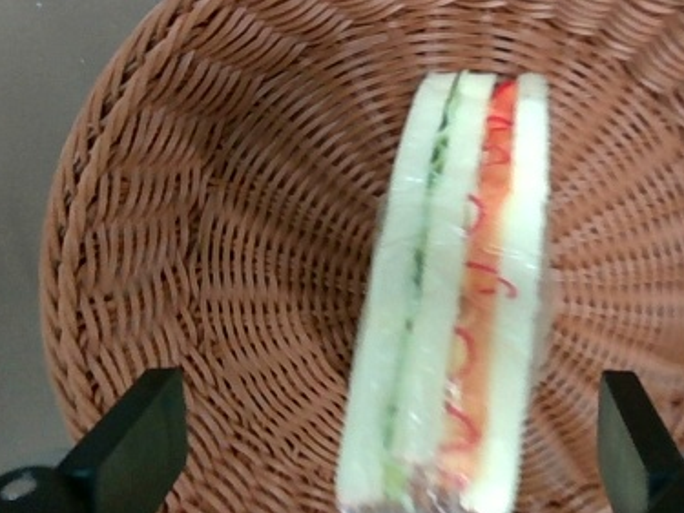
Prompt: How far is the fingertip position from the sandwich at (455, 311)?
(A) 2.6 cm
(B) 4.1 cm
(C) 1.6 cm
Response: B

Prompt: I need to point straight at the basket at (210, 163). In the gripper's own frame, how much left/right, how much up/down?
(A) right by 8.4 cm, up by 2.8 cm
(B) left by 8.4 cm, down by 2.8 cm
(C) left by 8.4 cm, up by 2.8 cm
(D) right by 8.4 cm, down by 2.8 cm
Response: C

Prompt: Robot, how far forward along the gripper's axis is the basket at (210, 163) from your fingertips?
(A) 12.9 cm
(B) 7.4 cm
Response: A

